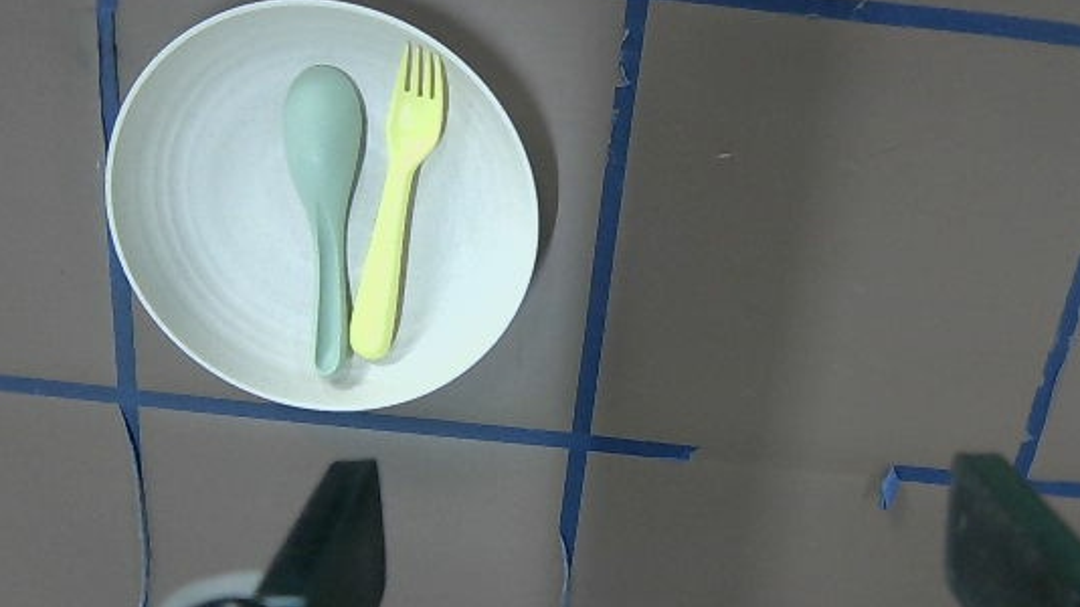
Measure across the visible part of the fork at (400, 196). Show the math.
Physical size ~ 15.4 cm
Edge pixels: (368, 359), (429, 51)
Apparent size = sqrt((429 - 368)**2 + (359 - 51)**2) = 314 px
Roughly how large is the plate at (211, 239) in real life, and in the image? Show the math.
Physical size ~ 19.7 cm
Edge pixels: (108, 204), (536, 204)
Apparent size = 536 - 108 = 428 px
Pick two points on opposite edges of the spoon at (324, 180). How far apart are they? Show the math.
Physical size ~ 15.0 cm
Edge pixels: (324, 65), (324, 375)
Apparent size = 375 - 65 = 310 px
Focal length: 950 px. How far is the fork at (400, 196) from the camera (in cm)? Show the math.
Distance = focal length * physical size / apparent size = 950 * 15.4 / 314 = 46.6 cm
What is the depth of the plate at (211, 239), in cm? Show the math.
Distance = focal length * physical size / apparent size = 950 * 19.7 / 428 = 43.7 cm
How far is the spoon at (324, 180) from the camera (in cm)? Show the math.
Distance = focal length * physical size / apparent size = 950 * 15.0 / 310 = 46.0 cm
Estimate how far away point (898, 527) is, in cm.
52.1
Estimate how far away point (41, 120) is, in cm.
44.7
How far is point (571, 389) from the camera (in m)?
0.494
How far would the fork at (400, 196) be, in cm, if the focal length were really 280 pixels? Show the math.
Distance = focal length * physical size / apparent size = 280 * 15.4 / 314 = 13.7 cm
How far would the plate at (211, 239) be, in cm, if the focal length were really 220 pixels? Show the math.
Distance = focal length * physical size / apparent size = 220 * 19.7 / 428 = 10.1 cm
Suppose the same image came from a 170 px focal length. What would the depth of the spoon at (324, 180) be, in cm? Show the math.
Distance = focal length * physical size / apparent size = 170 * 15.0 / 310 = 8.2 cm
